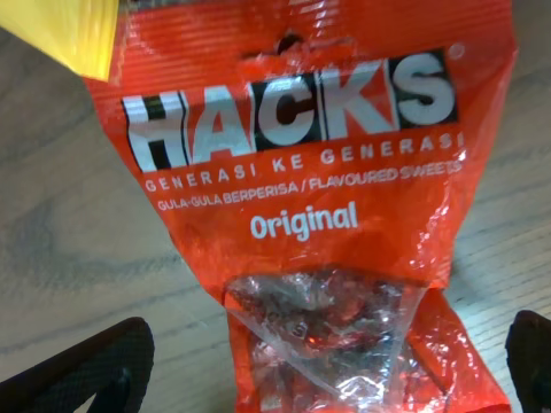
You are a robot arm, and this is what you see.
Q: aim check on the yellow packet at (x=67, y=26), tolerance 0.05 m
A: no
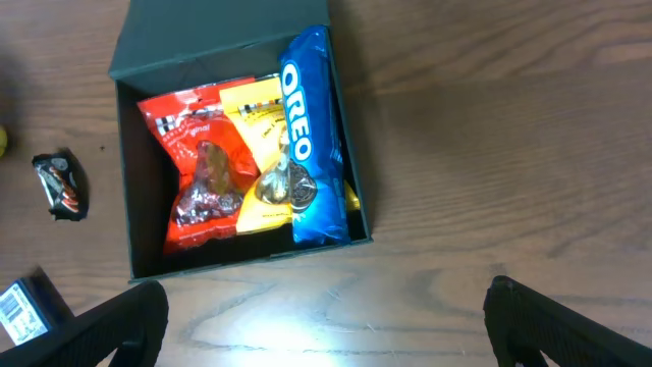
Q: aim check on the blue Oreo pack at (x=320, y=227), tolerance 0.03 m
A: no
